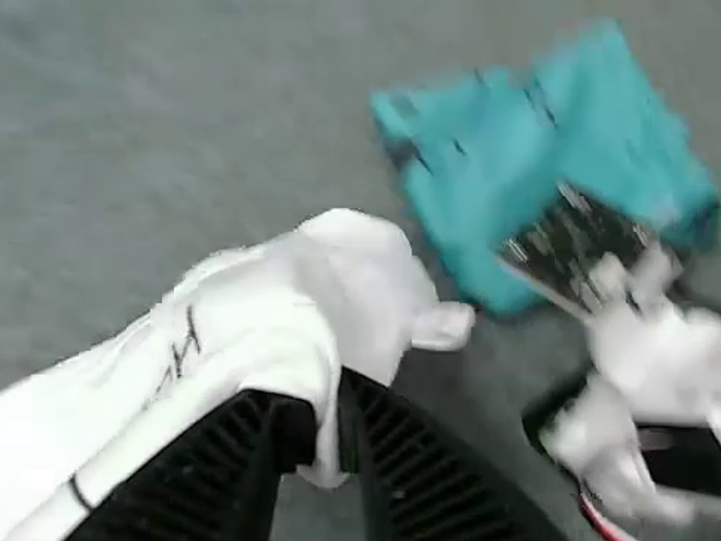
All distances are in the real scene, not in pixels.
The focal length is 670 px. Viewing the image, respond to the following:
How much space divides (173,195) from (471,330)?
17.6 centimetres

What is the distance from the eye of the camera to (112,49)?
1.362 feet

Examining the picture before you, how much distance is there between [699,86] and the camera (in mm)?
439

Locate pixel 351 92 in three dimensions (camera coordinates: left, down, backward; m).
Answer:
(0.006, -0.109, -0.414)

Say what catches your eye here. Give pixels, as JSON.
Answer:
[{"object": "white shirt", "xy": [278, 329]}]

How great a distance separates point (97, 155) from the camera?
37.8cm

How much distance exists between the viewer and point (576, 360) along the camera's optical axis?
33.9 centimetres

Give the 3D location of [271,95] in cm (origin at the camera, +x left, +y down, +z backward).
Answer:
(5.4, -10.5, -40.8)

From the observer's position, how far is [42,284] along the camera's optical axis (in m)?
0.338

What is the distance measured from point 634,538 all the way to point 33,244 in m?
0.318

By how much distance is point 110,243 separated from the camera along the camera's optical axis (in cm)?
35.1

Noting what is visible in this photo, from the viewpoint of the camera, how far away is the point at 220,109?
1.313 feet

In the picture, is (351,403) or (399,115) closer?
(351,403)

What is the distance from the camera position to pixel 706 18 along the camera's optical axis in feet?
1.537

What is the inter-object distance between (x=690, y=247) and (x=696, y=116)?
0.101 metres

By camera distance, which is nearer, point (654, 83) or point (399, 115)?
point (399, 115)

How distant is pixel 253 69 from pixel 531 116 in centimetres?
17.2

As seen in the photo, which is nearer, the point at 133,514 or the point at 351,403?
the point at 133,514
